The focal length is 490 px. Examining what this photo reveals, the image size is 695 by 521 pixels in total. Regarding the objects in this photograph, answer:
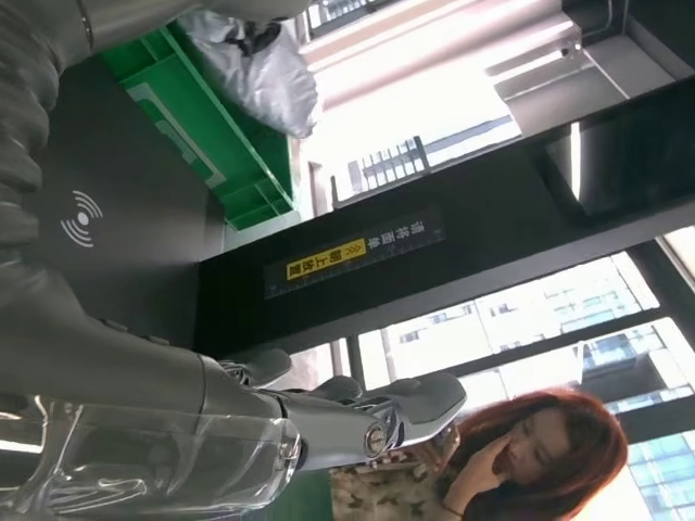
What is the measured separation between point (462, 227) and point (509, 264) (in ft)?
0.214

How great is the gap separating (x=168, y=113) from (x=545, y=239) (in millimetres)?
489

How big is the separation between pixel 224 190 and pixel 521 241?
457mm

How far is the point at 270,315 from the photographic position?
0.517 m

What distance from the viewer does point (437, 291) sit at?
1.524 feet

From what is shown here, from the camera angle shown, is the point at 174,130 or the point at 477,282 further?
the point at 174,130

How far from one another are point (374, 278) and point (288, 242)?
0.129 m

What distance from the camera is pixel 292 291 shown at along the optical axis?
526mm

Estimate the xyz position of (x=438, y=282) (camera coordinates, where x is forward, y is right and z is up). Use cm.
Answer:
(46.2, 8.6, -2.1)

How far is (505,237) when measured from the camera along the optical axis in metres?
0.458

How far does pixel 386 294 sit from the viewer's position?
479 mm

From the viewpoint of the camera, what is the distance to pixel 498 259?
447mm

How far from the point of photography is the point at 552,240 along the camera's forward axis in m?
0.436

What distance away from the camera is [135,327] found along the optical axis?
0.449m

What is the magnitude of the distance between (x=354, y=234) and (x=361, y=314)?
101 mm

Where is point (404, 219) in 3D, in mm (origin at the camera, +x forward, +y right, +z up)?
(523, 61, 44)

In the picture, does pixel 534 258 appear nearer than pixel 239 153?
Yes

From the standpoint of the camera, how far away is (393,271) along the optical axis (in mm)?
491

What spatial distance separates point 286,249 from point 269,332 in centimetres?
10.8

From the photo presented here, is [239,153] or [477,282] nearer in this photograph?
[477,282]

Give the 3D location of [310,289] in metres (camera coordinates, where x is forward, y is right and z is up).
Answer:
(0.519, -0.040, -0.031)
